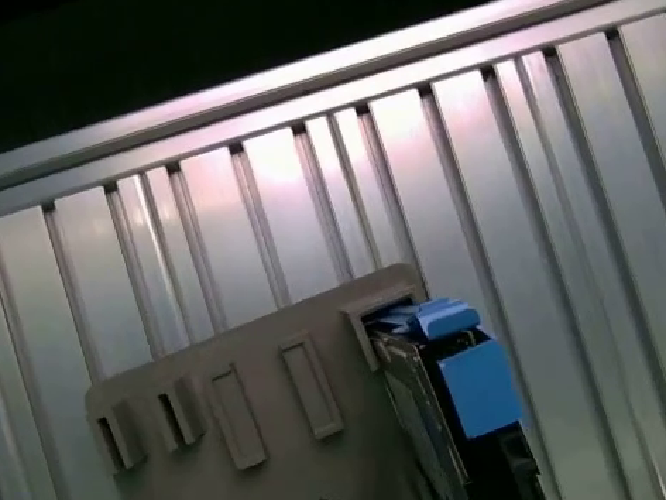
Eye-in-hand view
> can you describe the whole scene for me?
a grooved, silvery metal surface runs across the photo at a slant, with a dark area behind it at the top. a grey-brown board with several raised slots sits in the lower part, and a black part with bright blue pieces is at its right end. light reflects off the metal with a slight pinkish tint.
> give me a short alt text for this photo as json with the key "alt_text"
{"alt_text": "a grey-brown slotted board and a black and blue part in front of a grooved metal surface"}
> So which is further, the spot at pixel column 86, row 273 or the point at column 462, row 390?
My answer is the spot at pixel column 86, row 273.
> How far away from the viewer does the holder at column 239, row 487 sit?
About 31.1 cm from the camera.
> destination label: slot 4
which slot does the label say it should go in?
it should go in slot 4.
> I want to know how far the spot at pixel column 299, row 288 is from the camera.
Looks like 33.0 cm.
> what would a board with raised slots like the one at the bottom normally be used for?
holding parts in place
